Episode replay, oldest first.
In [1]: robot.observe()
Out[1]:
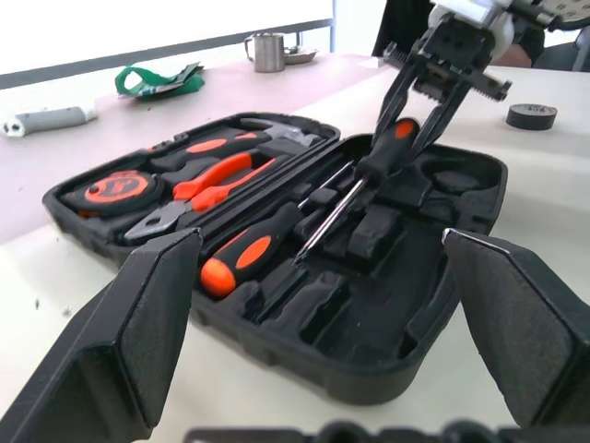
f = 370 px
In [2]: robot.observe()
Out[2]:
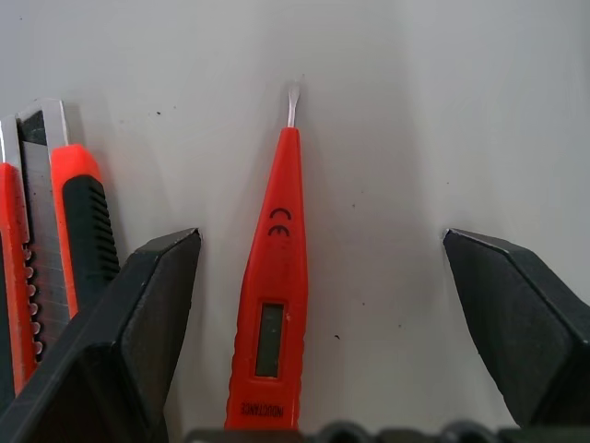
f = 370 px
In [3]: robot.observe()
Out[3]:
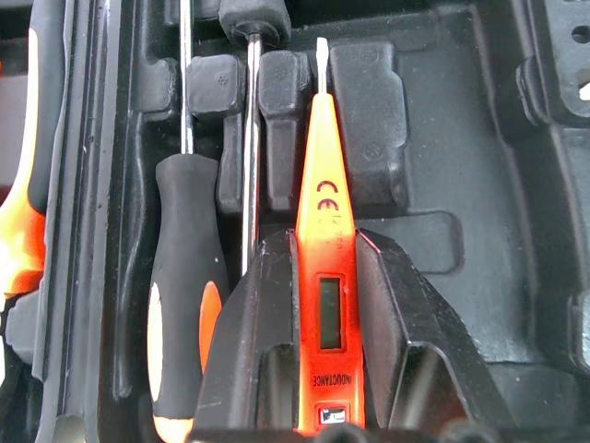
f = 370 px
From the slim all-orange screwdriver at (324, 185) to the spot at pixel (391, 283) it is 3.5cm.
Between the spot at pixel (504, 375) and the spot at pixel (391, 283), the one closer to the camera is the spot at pixel (391, 283).
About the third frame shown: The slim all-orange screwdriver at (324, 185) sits 9.7cm from the camera.
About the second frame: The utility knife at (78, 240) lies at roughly 9.1cm from the camera.
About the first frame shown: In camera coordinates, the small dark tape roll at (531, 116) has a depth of 41.2cm.
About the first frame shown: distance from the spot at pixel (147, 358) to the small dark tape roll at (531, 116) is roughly 47.9cm
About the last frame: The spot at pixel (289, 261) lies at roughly 8.3cm from the camera.
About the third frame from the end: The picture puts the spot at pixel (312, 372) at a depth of 14.5cm.
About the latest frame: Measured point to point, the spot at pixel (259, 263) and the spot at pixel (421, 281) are 3.5cm apart.
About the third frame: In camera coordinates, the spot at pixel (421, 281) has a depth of 7.5cm.
